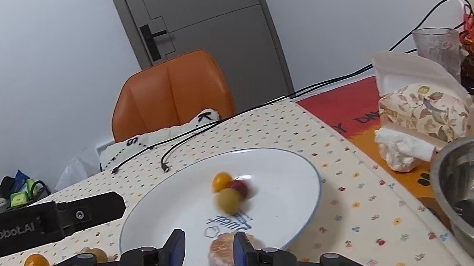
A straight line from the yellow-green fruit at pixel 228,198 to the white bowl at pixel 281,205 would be 5.5 cm long.
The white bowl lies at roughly 27.7 cm from the camera.
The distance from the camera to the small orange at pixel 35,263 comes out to 30.5 cm.
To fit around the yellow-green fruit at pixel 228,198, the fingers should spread 2.6 cm.
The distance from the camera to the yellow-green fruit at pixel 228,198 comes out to 29.5 cm.
